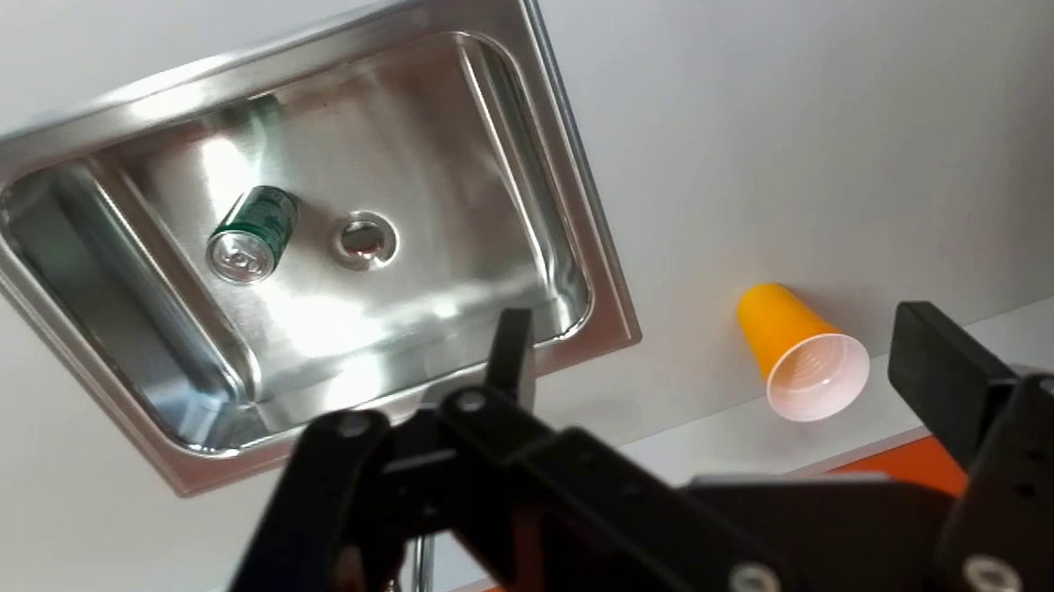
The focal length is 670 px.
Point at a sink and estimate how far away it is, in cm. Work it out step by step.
Pixel: (563, 154)
Edges: (36, 331), (583, 149)
Apparent size = sqrt((583 - 36)**2 + (331 - 149)**2) = 576 px
Actual size ~ 47.3 cm
Depth = focal length * actual size / apparent size = 670 * 47.3 / 576 = 55.0 cm
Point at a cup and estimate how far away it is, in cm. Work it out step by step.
Pixel: (782, 328)
Edges: (737, 318), (851, 401)
Apparent size = sqrt((851 - 737)**2 + (401 - 318)**2) = 141 px
Actual size ~ 12.7 cm
Depth = focal length * actual size / apparent size = 670 * 12.7 / 141 = 60.3 cm
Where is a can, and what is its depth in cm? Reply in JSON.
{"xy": [263, 218], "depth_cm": 58.8}
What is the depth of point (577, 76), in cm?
54.1
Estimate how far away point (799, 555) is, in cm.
8.4
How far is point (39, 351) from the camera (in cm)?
57.9
